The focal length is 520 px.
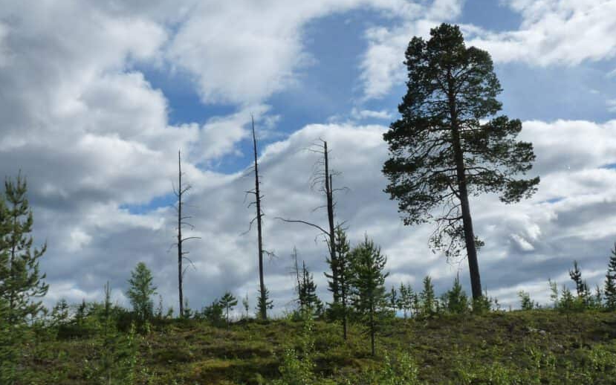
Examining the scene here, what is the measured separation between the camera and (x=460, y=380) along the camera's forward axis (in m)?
17.6

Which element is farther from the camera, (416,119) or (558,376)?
(416,119)

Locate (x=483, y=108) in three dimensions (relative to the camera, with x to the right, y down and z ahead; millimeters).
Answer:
(10055, -4832, 29167)

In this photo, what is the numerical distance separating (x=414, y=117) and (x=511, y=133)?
5553 millimetres

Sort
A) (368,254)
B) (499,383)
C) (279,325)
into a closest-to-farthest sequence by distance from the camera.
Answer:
(499,383), (368,254), (279,325)

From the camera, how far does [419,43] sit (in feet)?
99.6

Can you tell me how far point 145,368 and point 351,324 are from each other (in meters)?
9.86

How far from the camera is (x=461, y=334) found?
75.0 ft

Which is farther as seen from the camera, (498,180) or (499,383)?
(498,180)

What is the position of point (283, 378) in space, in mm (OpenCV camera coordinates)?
(-723, 5655, 15922)

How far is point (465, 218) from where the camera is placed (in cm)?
2873

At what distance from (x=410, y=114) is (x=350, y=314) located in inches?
552

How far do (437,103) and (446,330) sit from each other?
13.3m

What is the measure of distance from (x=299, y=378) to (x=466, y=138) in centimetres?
1907

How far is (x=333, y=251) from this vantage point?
29516mm

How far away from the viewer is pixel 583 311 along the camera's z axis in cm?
2802

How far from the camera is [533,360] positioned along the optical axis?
1910cm

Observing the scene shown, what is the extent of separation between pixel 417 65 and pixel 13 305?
2339 centimetres

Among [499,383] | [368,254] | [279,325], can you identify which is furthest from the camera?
[279,325]

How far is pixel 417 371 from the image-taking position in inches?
686

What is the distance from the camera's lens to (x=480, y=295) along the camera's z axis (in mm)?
27777

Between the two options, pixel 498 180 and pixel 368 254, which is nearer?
pixel 368 254

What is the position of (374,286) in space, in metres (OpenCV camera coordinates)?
(2.62, 3.69, 20.31)
